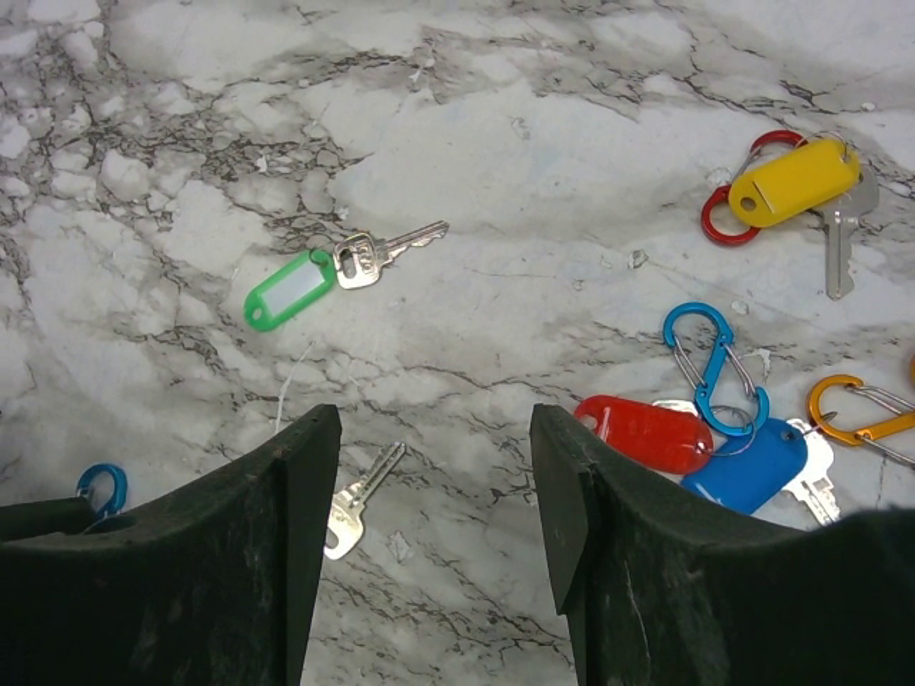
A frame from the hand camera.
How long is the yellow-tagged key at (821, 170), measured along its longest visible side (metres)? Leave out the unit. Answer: 0.049
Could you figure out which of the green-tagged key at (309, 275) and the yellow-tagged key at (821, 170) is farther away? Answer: green-tagged key
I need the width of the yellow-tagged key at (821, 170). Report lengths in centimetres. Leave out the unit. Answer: 2.1
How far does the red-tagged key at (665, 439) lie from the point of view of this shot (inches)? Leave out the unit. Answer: 7.7
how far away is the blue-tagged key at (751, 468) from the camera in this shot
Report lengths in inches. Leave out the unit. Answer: 7.4
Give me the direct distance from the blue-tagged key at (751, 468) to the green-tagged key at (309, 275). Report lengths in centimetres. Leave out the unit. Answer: 19.2
